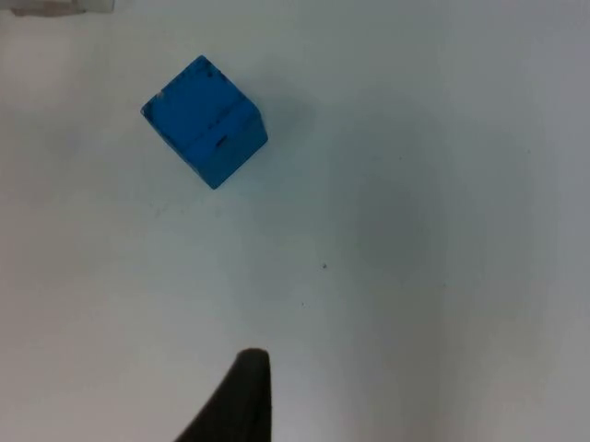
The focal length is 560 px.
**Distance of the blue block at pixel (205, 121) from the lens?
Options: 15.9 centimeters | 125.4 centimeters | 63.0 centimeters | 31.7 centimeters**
31.7 centimeters

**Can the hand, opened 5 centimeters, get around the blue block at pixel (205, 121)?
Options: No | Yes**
No

